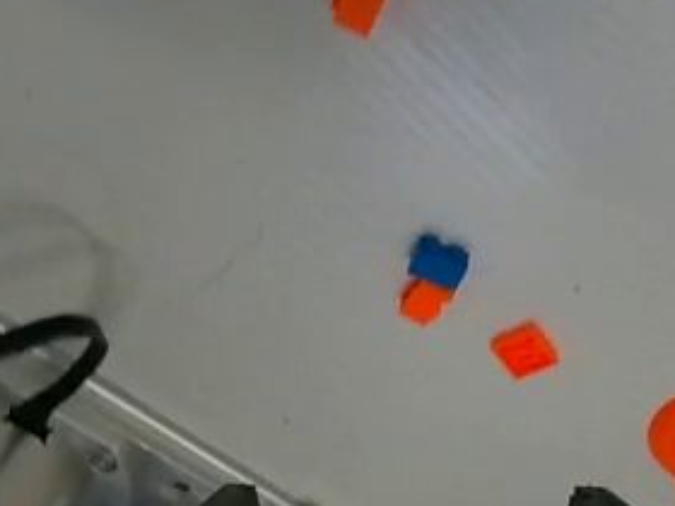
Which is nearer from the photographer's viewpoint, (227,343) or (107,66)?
(107,66)

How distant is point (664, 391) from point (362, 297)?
10.2cm

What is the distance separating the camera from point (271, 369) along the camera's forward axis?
32.4 cm

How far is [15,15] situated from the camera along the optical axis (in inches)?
10.32

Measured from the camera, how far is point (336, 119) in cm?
26.2

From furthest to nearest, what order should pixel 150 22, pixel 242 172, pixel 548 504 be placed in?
pixel 548 504 → pixel 242 172 → pixel 150 22

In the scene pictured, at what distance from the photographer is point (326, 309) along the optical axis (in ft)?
0.996

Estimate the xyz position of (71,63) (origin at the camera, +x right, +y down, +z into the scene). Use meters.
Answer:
(-0.070, -0.050, 0.268)

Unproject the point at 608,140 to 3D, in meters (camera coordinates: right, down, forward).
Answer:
(0.071, -0.029, 0.249)

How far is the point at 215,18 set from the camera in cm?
25.2

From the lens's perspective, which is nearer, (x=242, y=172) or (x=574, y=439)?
(x=242, y=172)

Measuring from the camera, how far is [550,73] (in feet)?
0.794

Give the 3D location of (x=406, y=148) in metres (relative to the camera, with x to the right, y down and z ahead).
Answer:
(0.019, -0.028, 0.263)

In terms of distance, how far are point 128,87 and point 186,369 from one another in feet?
0.347

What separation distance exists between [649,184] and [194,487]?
201mm

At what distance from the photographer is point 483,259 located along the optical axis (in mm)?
280

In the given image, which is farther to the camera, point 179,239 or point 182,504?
point 182,504

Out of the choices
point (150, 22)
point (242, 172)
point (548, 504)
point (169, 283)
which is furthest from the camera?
point (548, 504)

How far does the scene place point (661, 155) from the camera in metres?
0.249

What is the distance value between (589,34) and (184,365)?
17.5 centimetres

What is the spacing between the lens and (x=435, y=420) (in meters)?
0.325

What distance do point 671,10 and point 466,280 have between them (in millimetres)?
98

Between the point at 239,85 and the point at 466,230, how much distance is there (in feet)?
0.243
